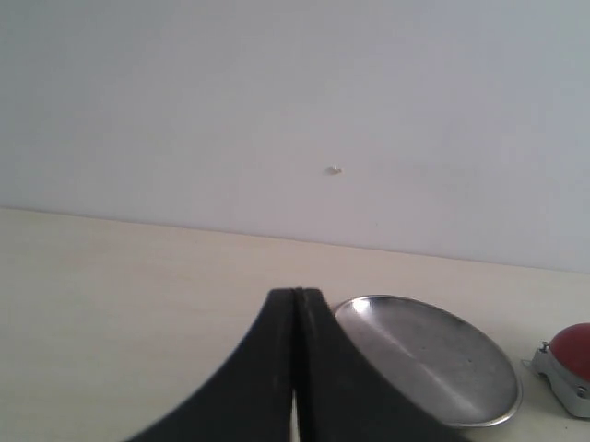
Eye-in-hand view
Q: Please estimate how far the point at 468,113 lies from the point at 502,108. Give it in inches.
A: 2.0
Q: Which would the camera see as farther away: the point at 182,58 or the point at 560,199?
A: point at 560,199
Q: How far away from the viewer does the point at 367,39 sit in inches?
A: 25.1
